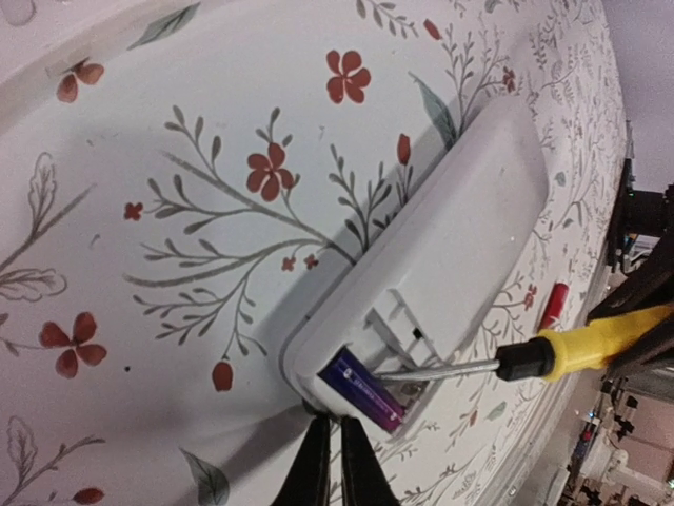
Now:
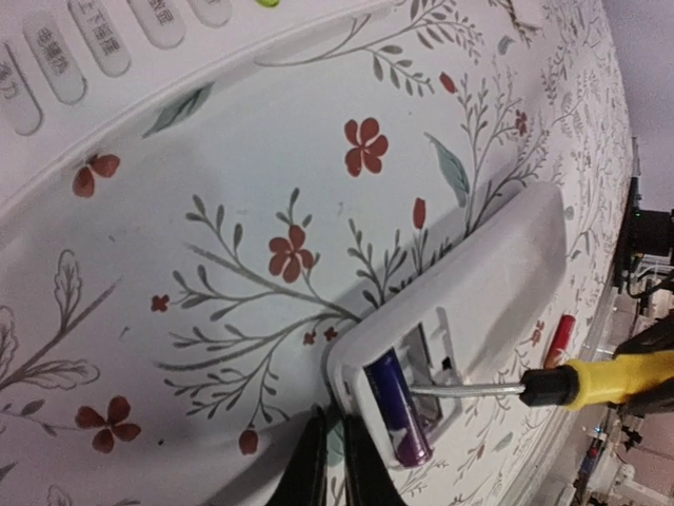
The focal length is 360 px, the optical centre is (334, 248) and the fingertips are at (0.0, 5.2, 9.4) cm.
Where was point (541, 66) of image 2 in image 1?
[530, 31]
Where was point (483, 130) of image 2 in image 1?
[469, 79]
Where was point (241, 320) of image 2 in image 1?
[217, 236]
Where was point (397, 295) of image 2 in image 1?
[382, 233]
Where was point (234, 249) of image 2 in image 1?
[211, 161]
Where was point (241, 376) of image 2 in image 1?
[215, 299]
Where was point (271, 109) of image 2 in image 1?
[254, 32]
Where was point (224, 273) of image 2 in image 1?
[201, 185]
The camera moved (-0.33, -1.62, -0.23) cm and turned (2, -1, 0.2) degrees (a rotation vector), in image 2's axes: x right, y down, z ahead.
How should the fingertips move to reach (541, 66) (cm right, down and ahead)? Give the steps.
In image 1: (530, 31)
Lens distortion: too large to triangulate
Depth ≈ 16.6 cm
Right of the camera ≈ 12.0 cm
Down from the camera ≈ -10.5 cm
From the fingertips = (right, down, depth) − fingertips = (12.0, -10.5, 16.6) − (0.0, 5.2, 9.4) = (12.0, -15.7, 7.2) cm
Between the fingers? no
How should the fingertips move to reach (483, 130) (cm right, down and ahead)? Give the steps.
In image 1: (469, 79)
Lens distortion: too large to triangulate
Depth ≈ 13.0 cm
Right of the camera ≈ 6.0 cm
Down from the camera ≈ -4.7 cm
From the fingertips = (right, down, depth) − fingertips = (6.0, -4.7, 13.0) − (0.0, 5.2, 9.4) = (6.0, -9.9, 3.6) cm
Between the fingers? no
